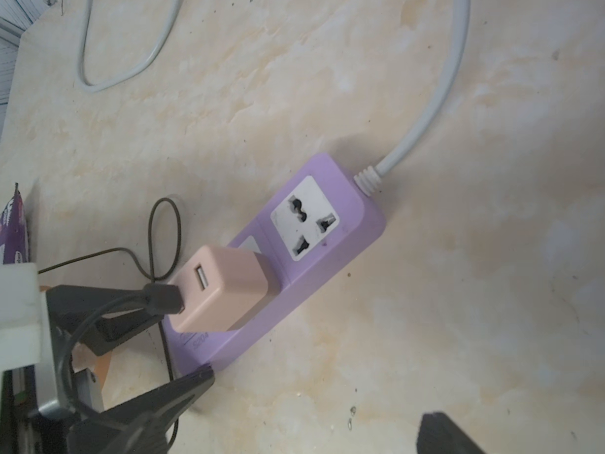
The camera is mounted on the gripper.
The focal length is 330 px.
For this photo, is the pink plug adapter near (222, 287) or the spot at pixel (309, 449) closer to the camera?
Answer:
pink plug adapter near (222, 287)
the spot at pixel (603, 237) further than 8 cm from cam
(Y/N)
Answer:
Y.
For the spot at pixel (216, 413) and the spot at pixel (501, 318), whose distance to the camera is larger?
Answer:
spot at pixel (216, 413)
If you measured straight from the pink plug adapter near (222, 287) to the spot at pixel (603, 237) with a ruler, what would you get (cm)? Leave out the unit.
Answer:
16.1
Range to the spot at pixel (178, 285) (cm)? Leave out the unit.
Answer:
17.1
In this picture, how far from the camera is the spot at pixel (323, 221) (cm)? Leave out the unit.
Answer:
17.3
